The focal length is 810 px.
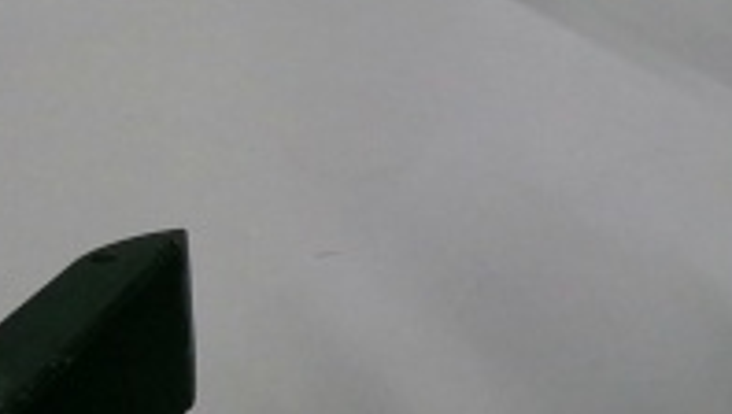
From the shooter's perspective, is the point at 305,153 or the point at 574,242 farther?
the point at 305,153

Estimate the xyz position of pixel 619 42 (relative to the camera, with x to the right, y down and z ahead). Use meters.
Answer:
(0.066, -0.043, 0.205)

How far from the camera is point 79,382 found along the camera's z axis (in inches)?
2.73

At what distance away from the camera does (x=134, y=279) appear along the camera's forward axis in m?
0.080

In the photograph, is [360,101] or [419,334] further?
[360,101]

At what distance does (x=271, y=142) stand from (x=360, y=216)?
0.034 meters

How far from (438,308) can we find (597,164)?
0.170 feet

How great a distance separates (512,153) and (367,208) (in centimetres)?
3.6

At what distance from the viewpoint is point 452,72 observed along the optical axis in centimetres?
20.6

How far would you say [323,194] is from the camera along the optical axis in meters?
0.184

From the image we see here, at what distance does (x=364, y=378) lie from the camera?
0.151m

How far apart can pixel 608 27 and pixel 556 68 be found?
22 mm

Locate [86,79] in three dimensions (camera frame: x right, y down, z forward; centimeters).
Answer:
(-7.5, -3.5, 22.4)

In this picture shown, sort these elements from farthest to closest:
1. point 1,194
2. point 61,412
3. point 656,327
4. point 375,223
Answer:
1. point 1,194
2. point 375,223
3. point 656,327
4. point 61,412

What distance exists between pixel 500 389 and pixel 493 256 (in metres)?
0.031

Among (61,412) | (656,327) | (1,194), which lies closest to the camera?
(61,412)

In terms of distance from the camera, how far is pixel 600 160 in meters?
0.179

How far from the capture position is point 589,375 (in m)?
0.144

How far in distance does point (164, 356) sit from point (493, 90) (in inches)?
5.26

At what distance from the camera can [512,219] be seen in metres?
0.171

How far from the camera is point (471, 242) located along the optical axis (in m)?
0.168

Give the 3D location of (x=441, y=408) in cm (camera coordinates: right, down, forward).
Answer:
(1.4, 3.6, 14.4)
